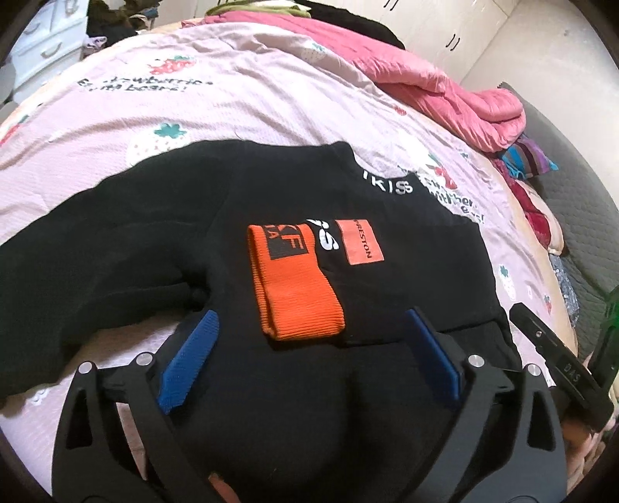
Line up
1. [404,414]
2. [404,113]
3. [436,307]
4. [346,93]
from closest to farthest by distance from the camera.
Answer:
1. [404,414]
2. [436,307]
3. [346,93]
4. [404,113]

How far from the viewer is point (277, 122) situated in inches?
10.52

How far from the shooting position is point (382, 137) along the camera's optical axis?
0.40m

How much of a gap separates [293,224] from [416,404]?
0.18 m

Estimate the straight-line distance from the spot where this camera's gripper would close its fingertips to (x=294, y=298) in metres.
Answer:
0.03

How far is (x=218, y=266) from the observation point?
0.442ft

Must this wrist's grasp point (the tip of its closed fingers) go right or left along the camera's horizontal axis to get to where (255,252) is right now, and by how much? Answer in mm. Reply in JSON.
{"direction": "left", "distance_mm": 36}

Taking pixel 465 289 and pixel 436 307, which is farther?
pixel 465 289

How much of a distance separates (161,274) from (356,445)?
160 mm

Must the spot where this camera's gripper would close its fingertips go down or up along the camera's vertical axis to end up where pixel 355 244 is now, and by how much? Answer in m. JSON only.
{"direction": "up", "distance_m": 0.037}

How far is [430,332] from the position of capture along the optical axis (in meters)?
0.09

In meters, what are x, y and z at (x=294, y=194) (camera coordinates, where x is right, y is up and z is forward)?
(-0.013, 0.046, 0.208)

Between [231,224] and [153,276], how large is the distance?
0.219 feet

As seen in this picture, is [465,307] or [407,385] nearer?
[407,385]

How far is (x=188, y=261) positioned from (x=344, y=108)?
402mm

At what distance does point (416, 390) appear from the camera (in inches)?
5.91

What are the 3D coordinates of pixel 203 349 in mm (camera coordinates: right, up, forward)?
(-47, -45, 91)

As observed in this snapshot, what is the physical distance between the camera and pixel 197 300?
0.419 ft

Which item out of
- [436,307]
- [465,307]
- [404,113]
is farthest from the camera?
[404,113]

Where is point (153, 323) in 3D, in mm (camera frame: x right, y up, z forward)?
(-93, -46, 115)

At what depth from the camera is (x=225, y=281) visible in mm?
134

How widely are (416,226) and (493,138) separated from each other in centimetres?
119.8

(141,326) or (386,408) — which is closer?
(141,326)

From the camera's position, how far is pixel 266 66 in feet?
1.19

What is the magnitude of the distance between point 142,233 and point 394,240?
0.733 ft

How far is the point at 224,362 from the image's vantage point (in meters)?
0.12

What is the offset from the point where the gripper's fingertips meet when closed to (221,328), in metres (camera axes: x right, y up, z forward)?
(-0.050, -0.012, -0.006)
